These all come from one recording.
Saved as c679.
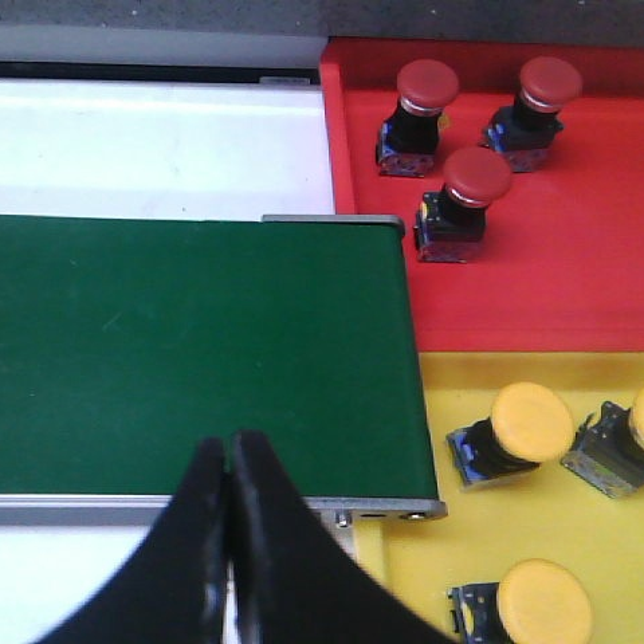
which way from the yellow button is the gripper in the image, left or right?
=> Left.
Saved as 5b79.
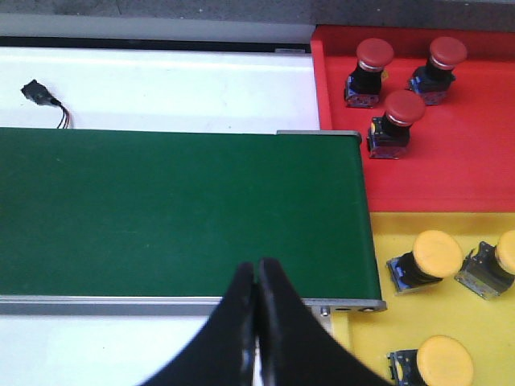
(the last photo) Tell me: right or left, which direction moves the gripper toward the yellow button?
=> Right.
